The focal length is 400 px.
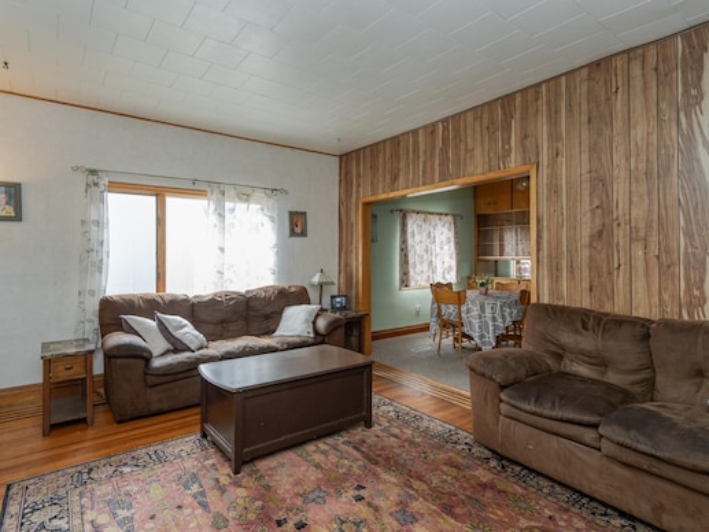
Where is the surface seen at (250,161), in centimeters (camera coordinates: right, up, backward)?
(-128, 128, -470)

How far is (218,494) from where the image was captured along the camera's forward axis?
2.17 meters

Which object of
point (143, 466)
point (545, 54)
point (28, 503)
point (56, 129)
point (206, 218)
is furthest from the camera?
point (206, 218)

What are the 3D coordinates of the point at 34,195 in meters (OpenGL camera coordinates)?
(-2.89, 0.64, -3.37)

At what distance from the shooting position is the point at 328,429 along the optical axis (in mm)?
2815

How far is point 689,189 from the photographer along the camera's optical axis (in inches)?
104

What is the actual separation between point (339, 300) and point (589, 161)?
123 inches

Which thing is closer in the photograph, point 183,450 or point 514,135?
point 183,450

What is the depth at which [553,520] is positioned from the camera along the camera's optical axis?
2.06 metres

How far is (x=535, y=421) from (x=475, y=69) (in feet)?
8.24

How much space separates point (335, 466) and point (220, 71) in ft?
9.61

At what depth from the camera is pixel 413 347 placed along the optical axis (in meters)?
5.75

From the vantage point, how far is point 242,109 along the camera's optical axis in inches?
146

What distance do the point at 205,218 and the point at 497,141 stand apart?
3.13 metres

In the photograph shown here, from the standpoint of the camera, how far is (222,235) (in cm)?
443

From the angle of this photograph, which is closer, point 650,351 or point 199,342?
point 650,351

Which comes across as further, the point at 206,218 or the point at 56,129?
the point at 206,218

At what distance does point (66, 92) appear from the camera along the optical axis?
3.25m

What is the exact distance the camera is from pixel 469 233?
7616mm

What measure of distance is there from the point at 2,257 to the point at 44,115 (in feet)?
4.33

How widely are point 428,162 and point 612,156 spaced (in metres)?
1.73

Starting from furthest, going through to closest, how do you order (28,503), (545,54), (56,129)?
(56,129) → (545,54) → (28,503)

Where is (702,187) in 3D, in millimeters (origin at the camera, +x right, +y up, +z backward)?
(2145, 491, -2591)
